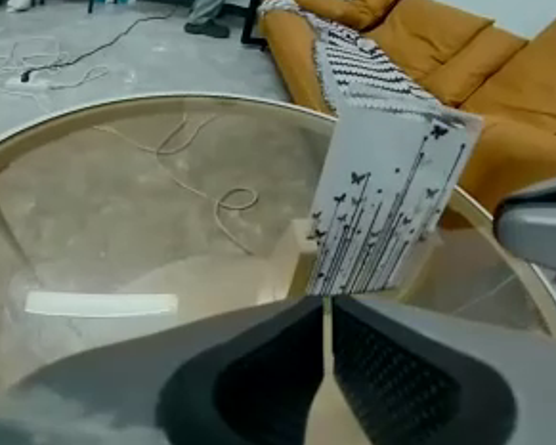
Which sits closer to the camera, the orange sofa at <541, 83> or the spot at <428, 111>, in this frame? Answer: spot at <428, 111>
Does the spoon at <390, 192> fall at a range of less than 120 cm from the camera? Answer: Not in view.
